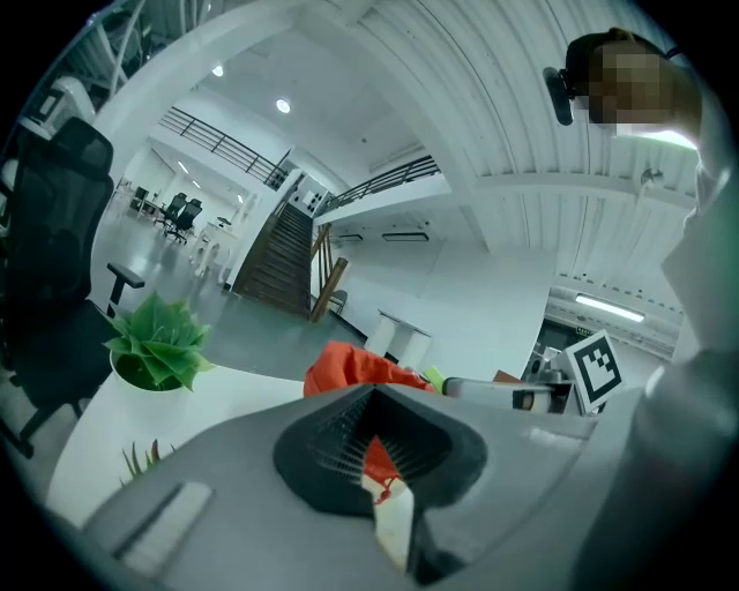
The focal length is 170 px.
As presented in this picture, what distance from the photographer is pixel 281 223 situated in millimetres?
3720

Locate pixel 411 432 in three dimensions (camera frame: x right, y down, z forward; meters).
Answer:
(0.020, 0.067, 0.073)

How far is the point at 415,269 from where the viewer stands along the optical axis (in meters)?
3.229

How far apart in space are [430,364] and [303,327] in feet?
6.598

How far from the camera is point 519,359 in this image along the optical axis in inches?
68.11

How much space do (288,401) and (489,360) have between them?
8.068ft

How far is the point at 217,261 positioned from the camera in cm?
220.2

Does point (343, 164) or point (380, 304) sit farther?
point (343, 164)

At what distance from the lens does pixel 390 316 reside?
2702 mm

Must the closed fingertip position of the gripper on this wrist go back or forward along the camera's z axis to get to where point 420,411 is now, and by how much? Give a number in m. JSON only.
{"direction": "back", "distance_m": 0.038}

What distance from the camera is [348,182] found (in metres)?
4.888

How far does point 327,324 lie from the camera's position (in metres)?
3.309

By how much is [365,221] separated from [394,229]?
72.8 cm

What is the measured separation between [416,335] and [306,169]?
18.843 feet

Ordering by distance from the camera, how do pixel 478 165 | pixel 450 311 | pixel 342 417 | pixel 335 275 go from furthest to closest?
pixel 335 275 → pixel 450 311 → pixel 478 165 → pixel 342 417

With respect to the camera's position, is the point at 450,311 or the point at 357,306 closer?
the point at 450,311

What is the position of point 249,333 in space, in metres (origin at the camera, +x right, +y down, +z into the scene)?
(-1.246, 0.362, 1.557)

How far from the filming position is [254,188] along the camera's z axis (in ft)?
11.966

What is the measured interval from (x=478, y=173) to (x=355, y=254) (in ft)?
11.501

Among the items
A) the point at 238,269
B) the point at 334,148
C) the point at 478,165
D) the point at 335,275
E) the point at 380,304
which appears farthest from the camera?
the point at 334,148

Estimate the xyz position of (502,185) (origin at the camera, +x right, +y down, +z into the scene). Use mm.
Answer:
(1305, -1123, 1311)

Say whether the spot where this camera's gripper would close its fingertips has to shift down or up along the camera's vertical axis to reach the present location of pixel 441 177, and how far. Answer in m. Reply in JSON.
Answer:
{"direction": "up", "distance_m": 1.611}

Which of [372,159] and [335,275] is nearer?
[335,275]

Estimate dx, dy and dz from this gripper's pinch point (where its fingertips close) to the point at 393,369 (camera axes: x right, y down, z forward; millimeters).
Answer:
(27, 66, 164)

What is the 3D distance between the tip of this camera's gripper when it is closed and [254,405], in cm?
29.8

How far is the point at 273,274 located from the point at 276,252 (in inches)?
24.28

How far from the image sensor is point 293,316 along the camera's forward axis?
8.960 ft
